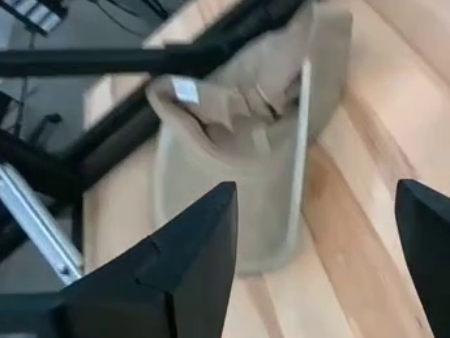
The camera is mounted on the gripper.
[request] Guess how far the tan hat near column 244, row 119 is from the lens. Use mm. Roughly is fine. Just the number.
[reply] 374
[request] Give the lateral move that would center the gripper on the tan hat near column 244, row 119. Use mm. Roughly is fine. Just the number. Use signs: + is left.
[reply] 47
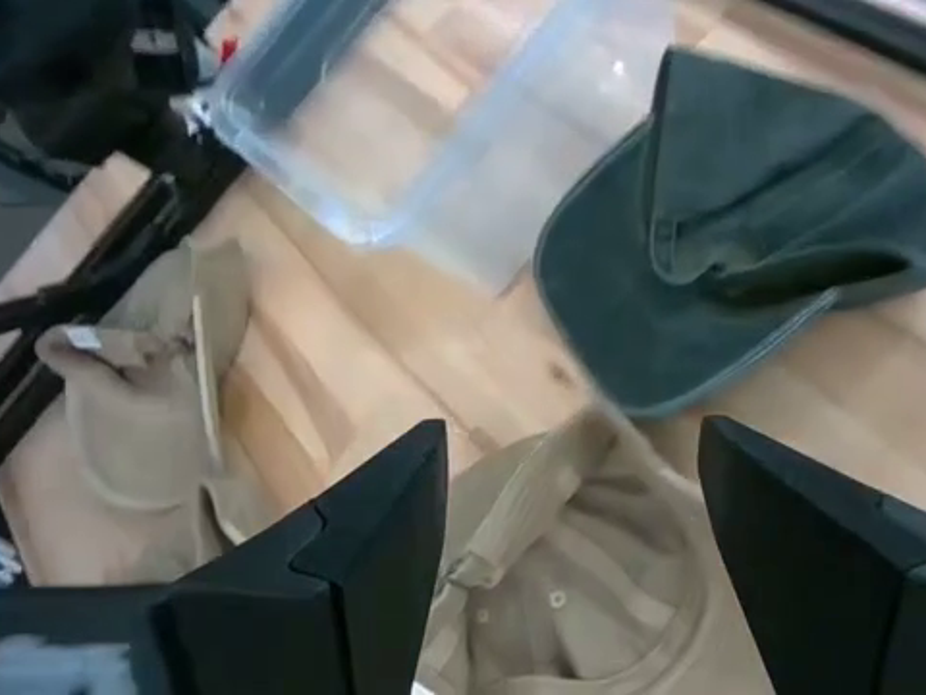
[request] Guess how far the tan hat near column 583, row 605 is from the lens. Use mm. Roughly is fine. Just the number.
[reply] 357
